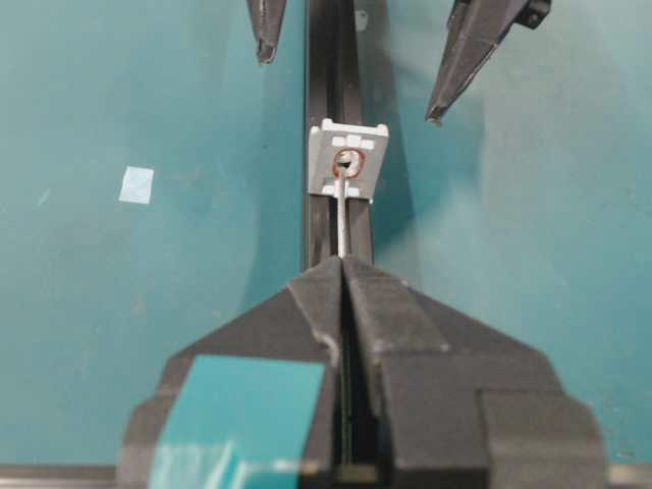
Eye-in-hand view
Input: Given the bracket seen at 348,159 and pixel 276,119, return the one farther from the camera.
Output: pixel 276,119
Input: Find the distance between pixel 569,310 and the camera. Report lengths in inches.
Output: 9.6
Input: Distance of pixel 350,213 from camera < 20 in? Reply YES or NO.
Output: YES
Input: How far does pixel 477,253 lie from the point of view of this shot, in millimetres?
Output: 253
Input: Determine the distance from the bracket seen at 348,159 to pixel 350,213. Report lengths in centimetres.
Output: 1.8
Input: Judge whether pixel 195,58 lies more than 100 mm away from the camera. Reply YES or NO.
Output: YES
